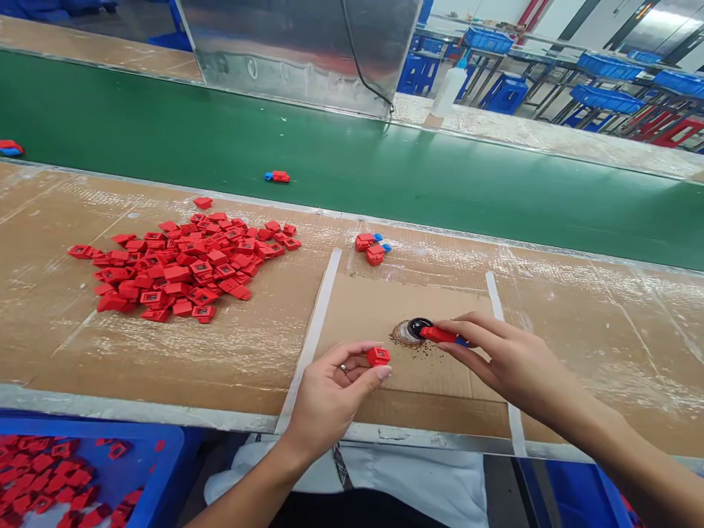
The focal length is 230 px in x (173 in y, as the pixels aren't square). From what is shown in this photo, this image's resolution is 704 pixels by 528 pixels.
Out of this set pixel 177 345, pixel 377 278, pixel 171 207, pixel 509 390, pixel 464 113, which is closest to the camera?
pixel 509 390

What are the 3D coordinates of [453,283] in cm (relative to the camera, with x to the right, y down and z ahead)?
(16.9, 4.3, 38.9)

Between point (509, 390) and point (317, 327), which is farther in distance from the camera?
point (317, 327)

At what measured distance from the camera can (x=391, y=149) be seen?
706mm

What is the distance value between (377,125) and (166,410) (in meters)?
1.062

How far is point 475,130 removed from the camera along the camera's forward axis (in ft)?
2.844

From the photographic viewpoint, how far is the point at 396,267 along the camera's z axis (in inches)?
15.49

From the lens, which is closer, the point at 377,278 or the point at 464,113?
the point at 377,278

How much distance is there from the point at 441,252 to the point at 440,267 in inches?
1.72

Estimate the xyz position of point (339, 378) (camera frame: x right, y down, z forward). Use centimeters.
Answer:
(-1.4, 16.4, 25.0)

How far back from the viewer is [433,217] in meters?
0.503

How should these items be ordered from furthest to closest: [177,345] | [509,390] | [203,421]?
[177,345]
[203,421]
[509,390]

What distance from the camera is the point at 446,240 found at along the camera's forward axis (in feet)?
1.504

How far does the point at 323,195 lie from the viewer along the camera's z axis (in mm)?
496

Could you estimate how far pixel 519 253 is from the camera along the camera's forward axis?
47.4cm

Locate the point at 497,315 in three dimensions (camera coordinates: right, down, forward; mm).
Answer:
(227, 105, 362)

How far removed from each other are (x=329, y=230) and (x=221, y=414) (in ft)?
1.164

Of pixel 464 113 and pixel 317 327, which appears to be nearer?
pixel 317 327

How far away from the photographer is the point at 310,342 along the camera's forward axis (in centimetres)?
29.3

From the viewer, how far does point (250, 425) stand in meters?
0.236

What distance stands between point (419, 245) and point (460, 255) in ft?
0.265

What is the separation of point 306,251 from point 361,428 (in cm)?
30.9

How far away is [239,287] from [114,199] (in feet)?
1.091
